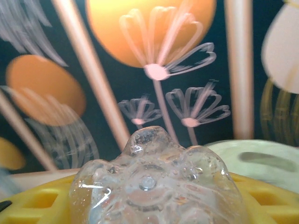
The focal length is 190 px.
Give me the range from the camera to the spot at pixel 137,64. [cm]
45.1 centimeters or so.
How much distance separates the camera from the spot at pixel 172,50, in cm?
The depth is 42.2 centimeters.
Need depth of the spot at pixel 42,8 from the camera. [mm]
Depth: 415 millimeters.
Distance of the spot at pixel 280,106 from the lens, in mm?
Depth: 453 millimeters.
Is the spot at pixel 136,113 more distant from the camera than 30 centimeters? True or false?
true
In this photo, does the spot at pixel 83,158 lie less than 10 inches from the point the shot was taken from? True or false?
false
